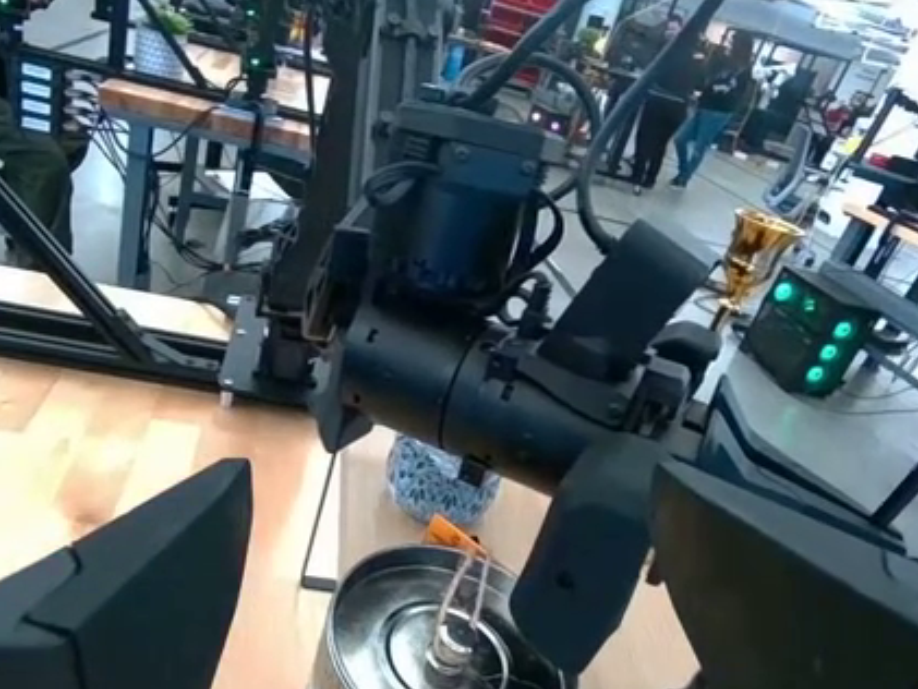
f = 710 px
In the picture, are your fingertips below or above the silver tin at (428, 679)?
above
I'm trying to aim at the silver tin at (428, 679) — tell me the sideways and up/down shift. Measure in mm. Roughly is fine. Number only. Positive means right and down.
(-1, 87)
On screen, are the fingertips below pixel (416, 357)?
yes
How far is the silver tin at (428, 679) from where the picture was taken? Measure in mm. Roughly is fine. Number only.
188
